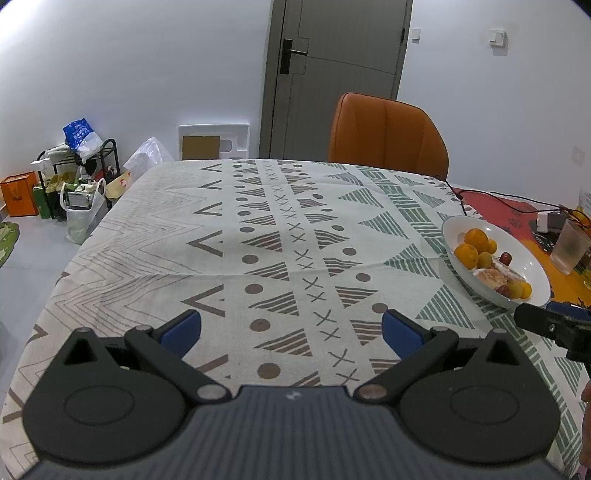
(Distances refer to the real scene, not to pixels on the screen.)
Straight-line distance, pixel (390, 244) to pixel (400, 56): 1.730 metres.
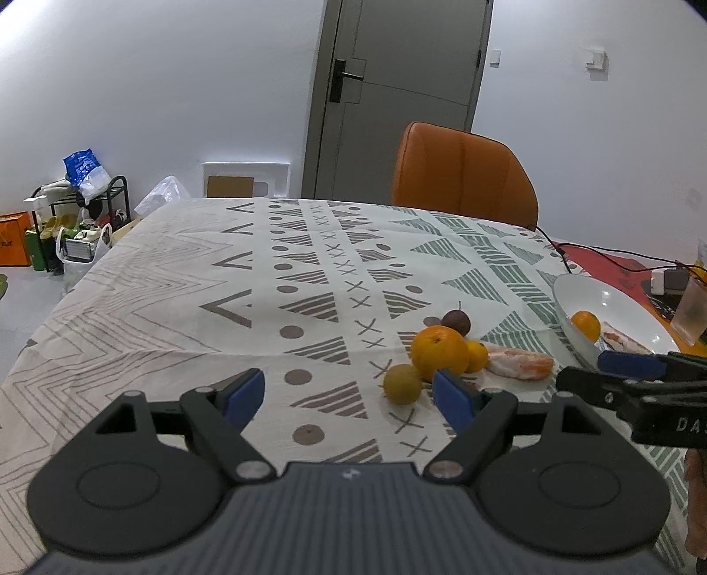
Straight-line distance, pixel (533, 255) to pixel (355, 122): 1.341 metres.
